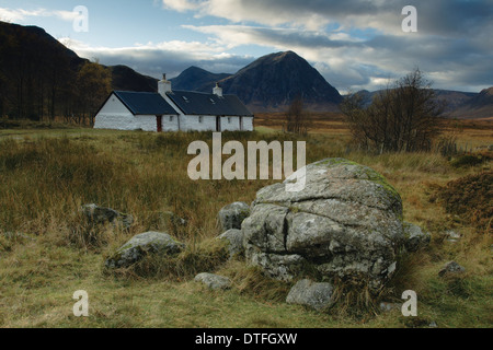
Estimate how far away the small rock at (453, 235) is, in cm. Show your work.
Endpoints: (445, 233), (461, 236)
True span ≈ 35.8 cm
Apparent span = √((461 - 445)² + (236 - 233)²) = 16 px
Focal length ≈ 340 px
Depth = focal length × true span / apparent span = 340 × 35.8 / 16 = 760.7 cm
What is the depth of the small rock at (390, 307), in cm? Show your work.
Endpoints: (379, 306), (400, 307)
True span ≈ 26.2 cm
Apparent span = √((400 - 379)² + (307 - 306)²) = 21 px
Depth = focal length × true span / apparent span = 340 × 26.2 / 21 = 424.2 cm
